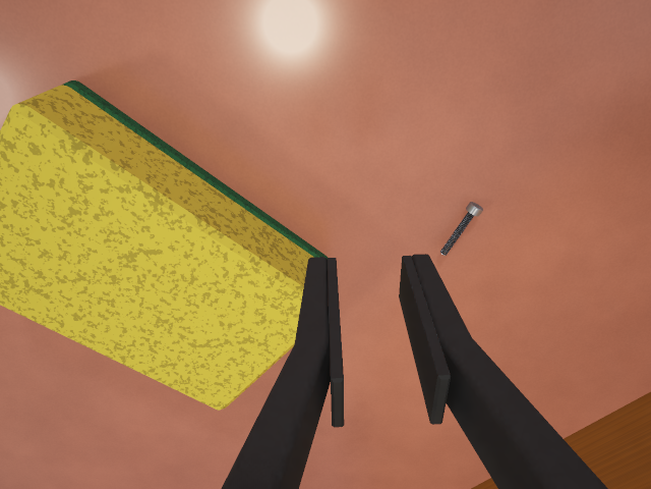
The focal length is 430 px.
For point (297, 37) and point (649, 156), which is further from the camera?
point (649, 156)

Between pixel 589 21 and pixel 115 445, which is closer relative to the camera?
pixel 589 21

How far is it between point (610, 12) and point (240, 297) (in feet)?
0.471

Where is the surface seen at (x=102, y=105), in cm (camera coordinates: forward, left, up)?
(13.6, 7.0, 4.4)

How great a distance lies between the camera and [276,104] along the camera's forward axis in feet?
0.467

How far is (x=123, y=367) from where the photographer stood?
0.673 feet

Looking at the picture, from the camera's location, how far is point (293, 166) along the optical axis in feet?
0.504

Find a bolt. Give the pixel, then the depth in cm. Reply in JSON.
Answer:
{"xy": [461, 227], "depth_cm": 16.4}

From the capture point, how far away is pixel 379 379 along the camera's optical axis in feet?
0.697

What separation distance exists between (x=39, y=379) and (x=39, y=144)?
14.5cm

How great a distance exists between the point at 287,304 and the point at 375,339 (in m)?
0.068

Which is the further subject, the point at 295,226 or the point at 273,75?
the point at 295,226

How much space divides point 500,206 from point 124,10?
0.463 feet

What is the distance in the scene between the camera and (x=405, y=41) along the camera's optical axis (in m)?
0.133

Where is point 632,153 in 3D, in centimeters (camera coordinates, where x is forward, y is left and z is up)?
(15.3, -10.8, 3.2)

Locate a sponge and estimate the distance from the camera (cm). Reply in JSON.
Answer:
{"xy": [141, 249], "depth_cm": 13.3}

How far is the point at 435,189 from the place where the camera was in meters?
0.159

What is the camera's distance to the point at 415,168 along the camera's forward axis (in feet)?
0.508

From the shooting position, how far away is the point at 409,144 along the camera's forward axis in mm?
150
